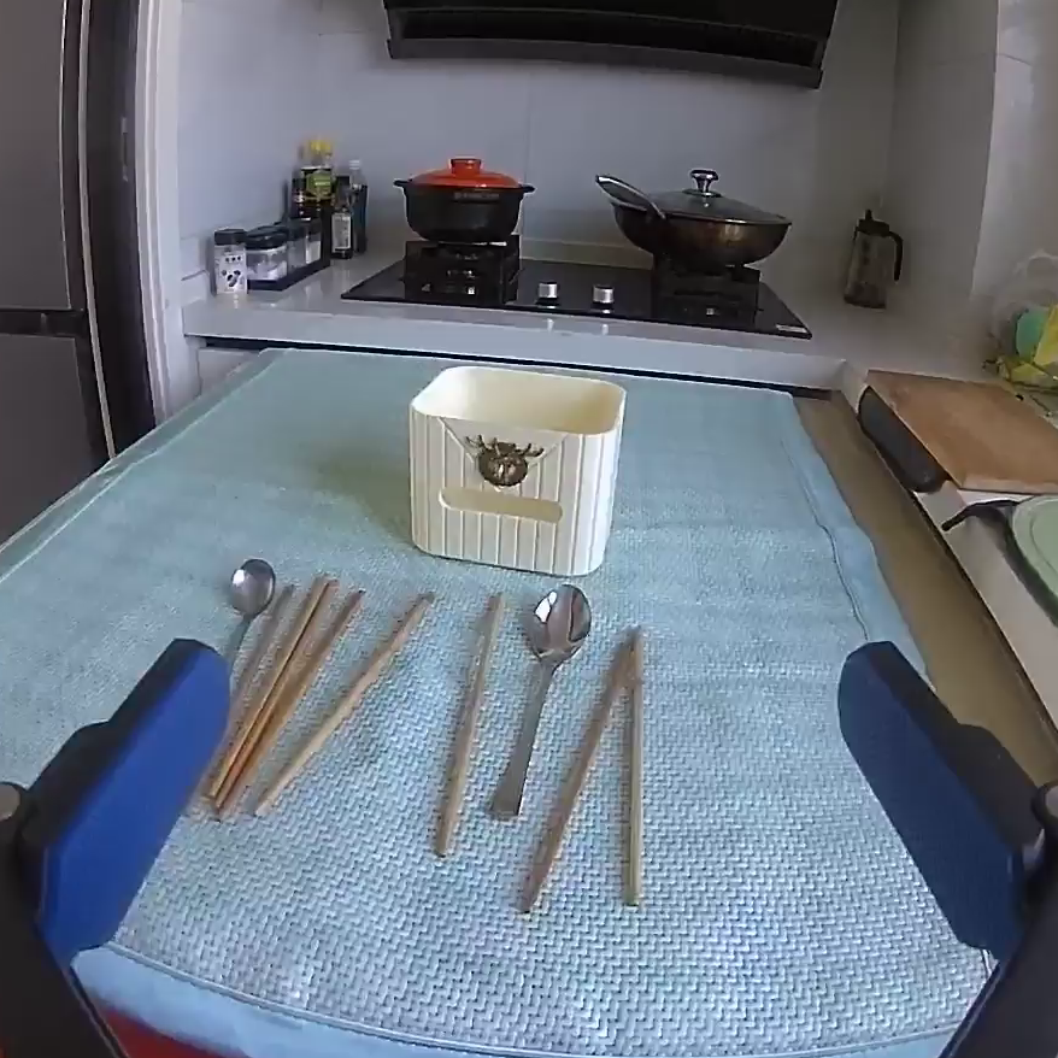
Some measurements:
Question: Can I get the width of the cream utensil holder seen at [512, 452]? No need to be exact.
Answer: Somewhere near 158 millimetres.

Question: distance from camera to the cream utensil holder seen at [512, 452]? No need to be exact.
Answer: It's about 548 millimetres away.

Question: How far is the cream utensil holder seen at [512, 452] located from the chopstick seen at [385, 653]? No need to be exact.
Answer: It comes to 174 millimetres.

